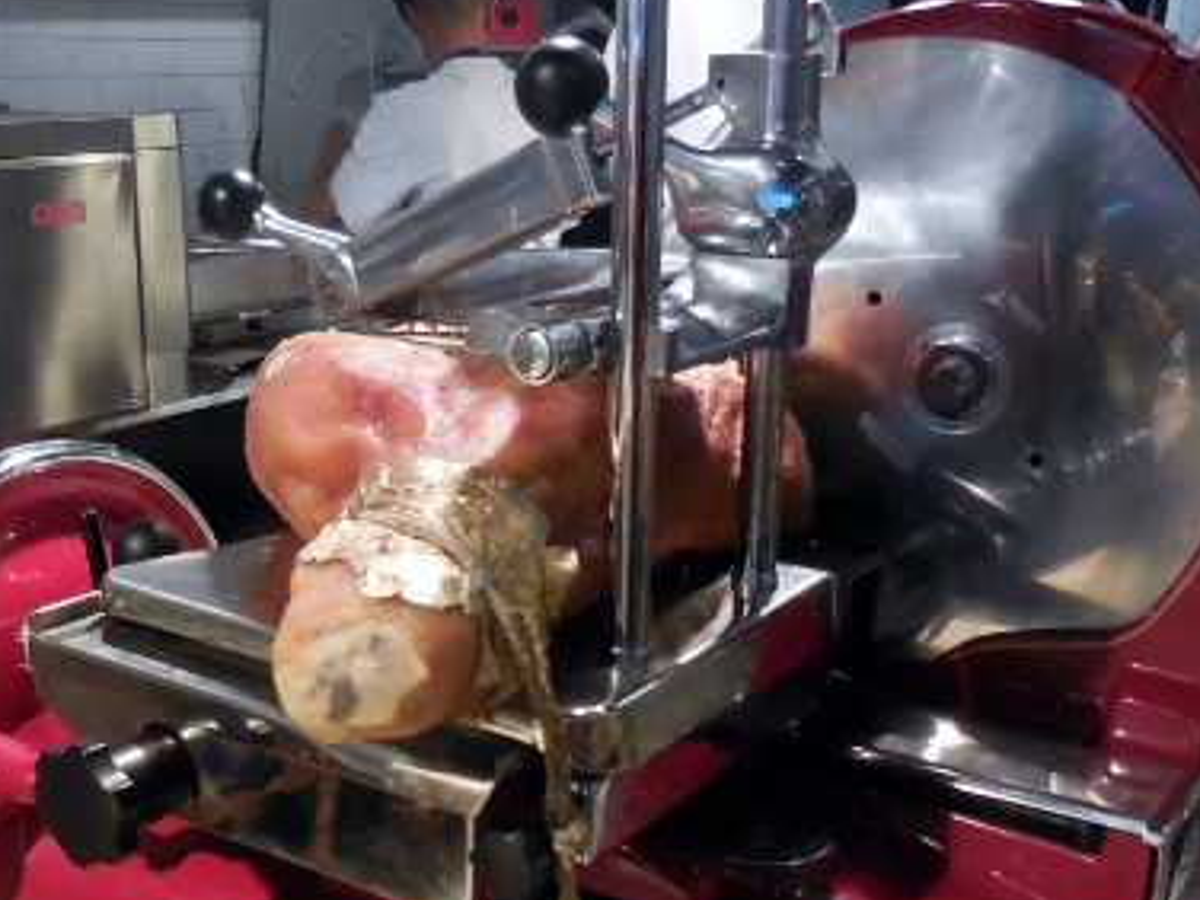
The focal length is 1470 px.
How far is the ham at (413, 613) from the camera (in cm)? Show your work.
Edges: (248, 471), (742, 471)
Real size ≈ 24.0 cm
Size in pixels = 742 − 248 = 494 px
Depth = focal length × real size / size in pixels = 1470 × 24.0 / 494 = 71.4 cm
